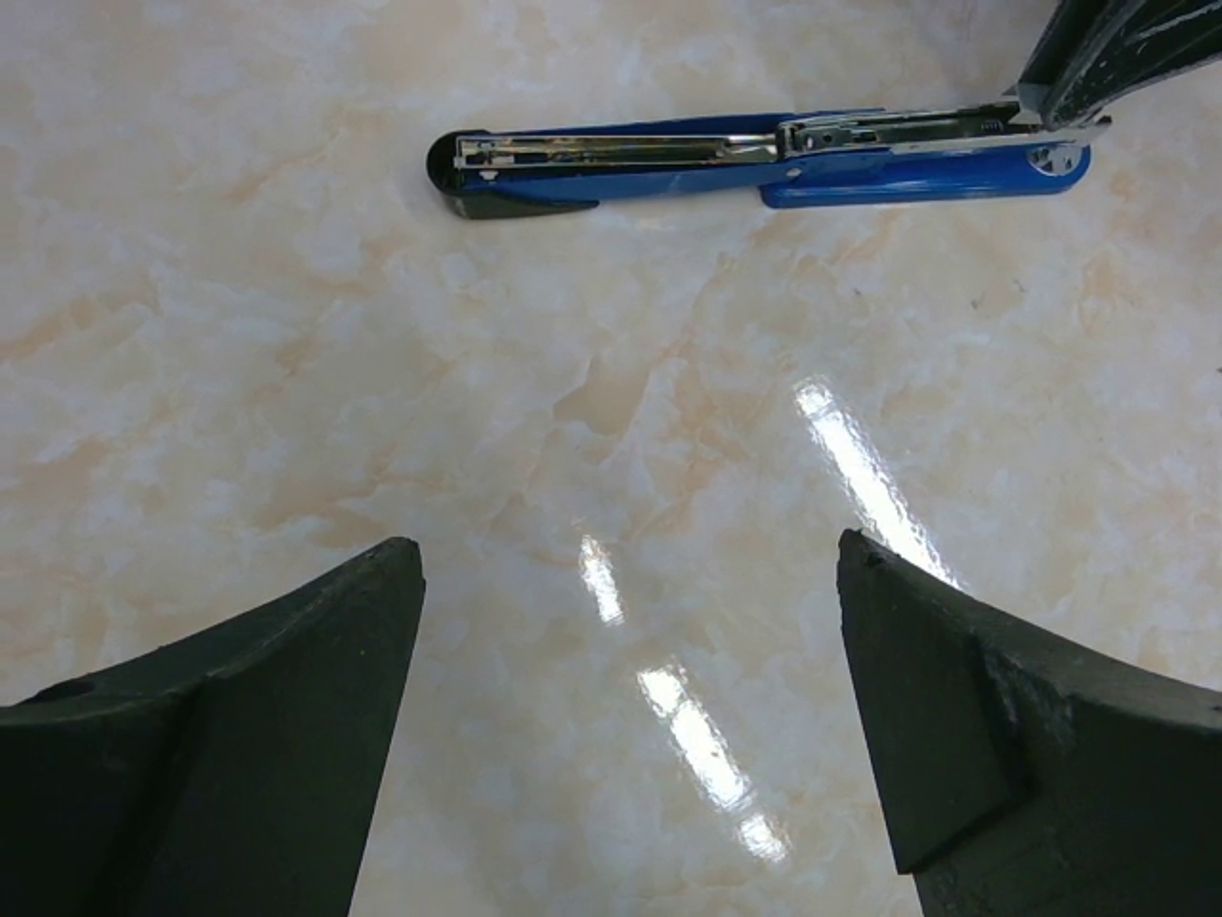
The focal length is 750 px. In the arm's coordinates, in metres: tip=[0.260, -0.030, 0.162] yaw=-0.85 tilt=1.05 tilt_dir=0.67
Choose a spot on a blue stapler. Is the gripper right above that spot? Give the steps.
Blue stapler: pixel (1020, 144)
Spot straight below the gripper: (602, 574)
Error right in the image ≈ 0.177 m
Error up in the image ≈ 0.179 m
Image right, in the arm's axes = (cos(yaw), sin(yaw)) = (cos(-0.85), sin(-0.85)) = (0.660, -0.751)
Image up, in the arm's axes = (-sin(yaw), cos(yaw)) = (0.751, 0.660)
Move = error right * image right + error up * image up = 0.177 * (0.660, -0.751) + 0.179 * (0.751, 0.660) = (0.251, -0.015) m
Target = tip + move = (0.260, -0.030) + (0.251, -0.015) = (0.511, -0.045) m
Distance to move = sqrt(0.251^2 + (-0.015)^2) = 0.251 m
Lined up (within 0.02 m)? 0.251 >= 0.02, so no
